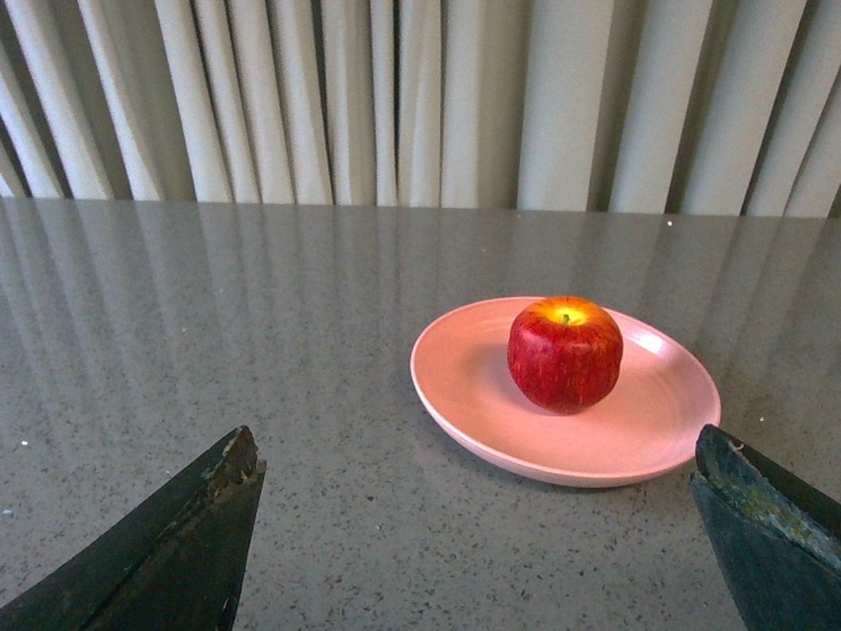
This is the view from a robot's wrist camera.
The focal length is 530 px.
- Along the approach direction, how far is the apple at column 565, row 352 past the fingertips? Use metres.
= 0.175
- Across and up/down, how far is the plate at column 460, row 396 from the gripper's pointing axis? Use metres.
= right: 0.018, then down: 0.148
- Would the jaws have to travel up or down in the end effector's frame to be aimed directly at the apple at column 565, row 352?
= down
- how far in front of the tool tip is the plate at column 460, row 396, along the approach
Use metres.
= 0.201
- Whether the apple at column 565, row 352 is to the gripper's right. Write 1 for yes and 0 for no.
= 1
